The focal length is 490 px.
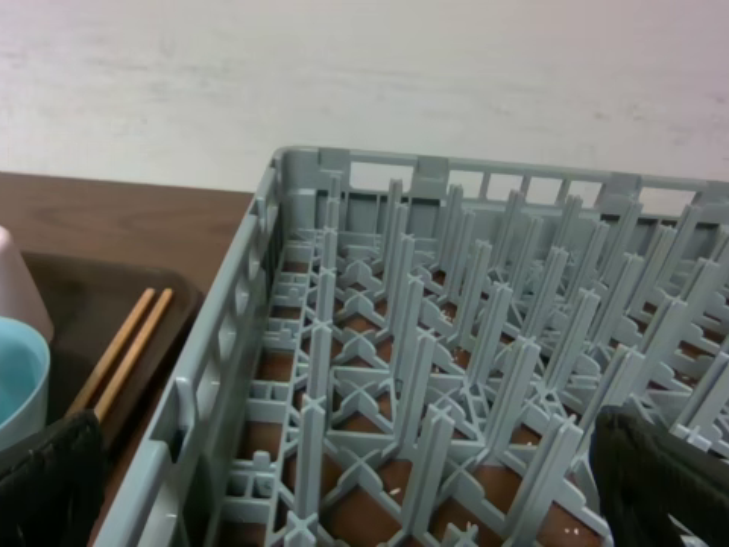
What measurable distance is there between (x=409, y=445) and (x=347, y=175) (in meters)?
0.276

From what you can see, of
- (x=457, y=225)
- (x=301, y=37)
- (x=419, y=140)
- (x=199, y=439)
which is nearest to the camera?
(x=199, y=439)

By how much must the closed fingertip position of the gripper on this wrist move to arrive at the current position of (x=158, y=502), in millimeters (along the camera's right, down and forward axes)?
(-69, 49, 80)

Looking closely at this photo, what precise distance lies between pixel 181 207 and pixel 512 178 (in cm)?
37.3

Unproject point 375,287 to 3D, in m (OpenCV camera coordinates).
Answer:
(0.009, 0.012, 0.424)

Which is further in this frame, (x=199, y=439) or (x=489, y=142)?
(x=489, y=142)

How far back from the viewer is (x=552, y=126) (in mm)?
557

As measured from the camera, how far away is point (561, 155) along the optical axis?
57.5 cm

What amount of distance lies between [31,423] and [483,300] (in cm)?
31.5

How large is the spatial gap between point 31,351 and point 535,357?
0.916 feet

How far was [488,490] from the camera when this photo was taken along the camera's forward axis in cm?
27.6

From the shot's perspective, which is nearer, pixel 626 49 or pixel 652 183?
pixel 652 183

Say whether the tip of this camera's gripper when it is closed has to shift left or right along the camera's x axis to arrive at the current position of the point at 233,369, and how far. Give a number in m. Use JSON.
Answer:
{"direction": "left", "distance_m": 0.065}

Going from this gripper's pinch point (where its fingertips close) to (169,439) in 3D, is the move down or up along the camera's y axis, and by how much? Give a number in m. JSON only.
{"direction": "down", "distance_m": 0.029}

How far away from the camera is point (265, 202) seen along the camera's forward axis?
1.183ft

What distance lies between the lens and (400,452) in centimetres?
28.3

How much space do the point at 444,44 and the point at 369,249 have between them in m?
0.232

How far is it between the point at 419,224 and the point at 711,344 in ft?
0.848

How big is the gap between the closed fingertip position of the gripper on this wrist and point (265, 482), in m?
0.184

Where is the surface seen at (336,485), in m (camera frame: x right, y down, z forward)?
(-0.015, 0.114, 0.266)

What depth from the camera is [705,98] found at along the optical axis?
0.539 meters

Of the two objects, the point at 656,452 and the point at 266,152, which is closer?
the point at 656,452

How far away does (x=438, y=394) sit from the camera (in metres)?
0.320

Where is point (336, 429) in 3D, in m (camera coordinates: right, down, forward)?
(-0.017, 0.095, 0.300)

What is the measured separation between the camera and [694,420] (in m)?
0.323

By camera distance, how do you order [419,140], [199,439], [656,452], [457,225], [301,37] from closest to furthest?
[656,452] → [199,439] → [457,225] → [301,37] → [419,140]

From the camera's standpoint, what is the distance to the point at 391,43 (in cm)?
51.5
